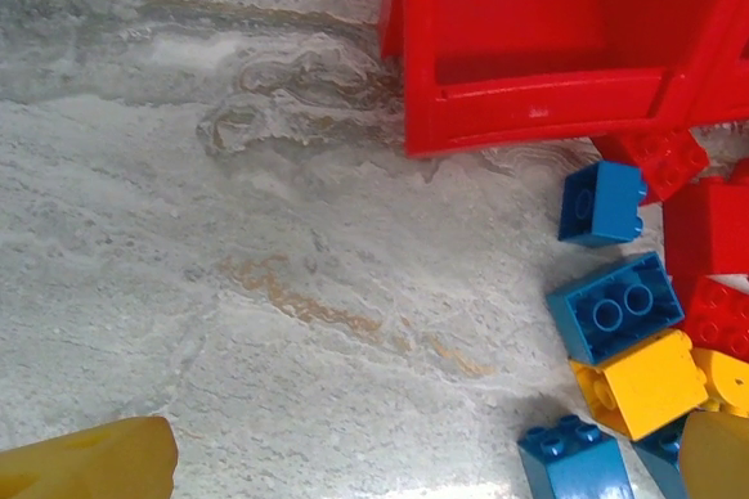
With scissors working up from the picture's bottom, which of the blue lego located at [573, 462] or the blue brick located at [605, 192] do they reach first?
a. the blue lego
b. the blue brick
a
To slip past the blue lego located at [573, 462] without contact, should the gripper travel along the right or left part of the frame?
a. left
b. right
a
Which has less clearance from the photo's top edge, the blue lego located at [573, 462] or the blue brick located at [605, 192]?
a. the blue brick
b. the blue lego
a
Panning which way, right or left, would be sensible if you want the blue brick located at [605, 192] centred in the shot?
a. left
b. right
b
